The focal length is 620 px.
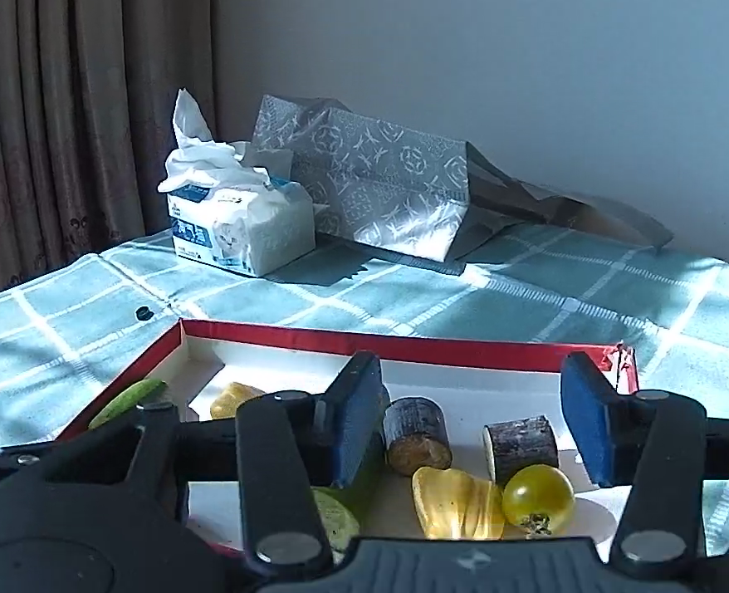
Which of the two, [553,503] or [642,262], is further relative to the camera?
[642,262]

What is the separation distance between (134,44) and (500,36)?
2.266 ft

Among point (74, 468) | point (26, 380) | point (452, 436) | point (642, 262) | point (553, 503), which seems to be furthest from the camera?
point (642, 262)

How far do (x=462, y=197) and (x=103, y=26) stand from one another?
78.4 centimetres

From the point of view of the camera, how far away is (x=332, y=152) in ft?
2.109

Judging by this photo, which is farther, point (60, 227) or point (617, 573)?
point (60, 227)

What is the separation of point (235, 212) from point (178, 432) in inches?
19.82

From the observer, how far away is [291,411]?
0.099 meters

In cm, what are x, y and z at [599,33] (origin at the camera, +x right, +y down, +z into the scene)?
(29.0, -33.0, 69.3)

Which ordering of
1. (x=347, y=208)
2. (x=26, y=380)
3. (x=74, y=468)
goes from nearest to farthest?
(x=74, y=468)
(x=26, y=380)
(x=347, y=208)

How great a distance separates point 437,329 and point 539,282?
11.9cm

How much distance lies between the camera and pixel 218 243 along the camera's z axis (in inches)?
23.64

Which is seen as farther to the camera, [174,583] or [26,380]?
[26,380]

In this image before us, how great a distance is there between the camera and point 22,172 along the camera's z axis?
0.975 meters

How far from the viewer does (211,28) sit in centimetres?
121.4

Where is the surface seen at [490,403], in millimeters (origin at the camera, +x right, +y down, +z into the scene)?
(76, 67, 375)

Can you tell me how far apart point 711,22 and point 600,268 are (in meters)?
0.340

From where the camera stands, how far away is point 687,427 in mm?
79

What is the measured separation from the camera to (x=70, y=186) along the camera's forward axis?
3.395 feet

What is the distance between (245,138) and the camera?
1.264m

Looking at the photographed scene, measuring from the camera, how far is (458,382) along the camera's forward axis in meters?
0.392

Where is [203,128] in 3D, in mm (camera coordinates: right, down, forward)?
(-177, -174, 635)

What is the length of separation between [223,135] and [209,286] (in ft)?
2.710
